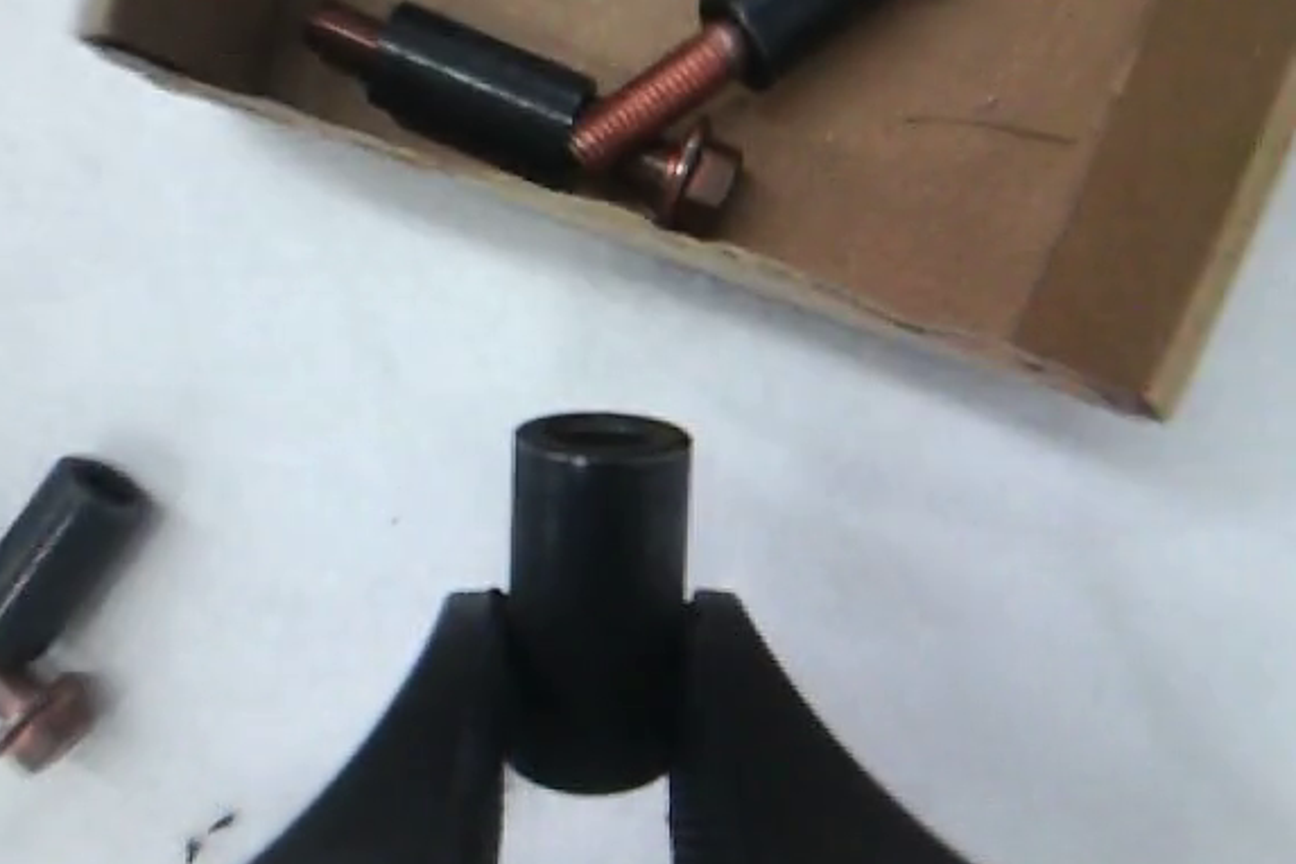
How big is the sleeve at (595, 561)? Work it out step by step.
Physical size ≈ 3.7 cm
Endpoints: (587, 793), (601, 413)
Size in the image = √((601 - 587)² + (793 - 413)²) = 380 px
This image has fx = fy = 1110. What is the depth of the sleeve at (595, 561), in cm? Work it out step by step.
Depth = focal length × physical size / size in the image = 1110 × 3.7 / 380 = 10.8 cm
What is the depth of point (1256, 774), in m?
0.218
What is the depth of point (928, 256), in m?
0.206
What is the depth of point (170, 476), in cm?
21.3
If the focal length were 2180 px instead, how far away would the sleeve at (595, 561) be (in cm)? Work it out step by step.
Depth = focal length × physical size / size in the image = 2180 × 3.7 / 380 = 21.2 cm
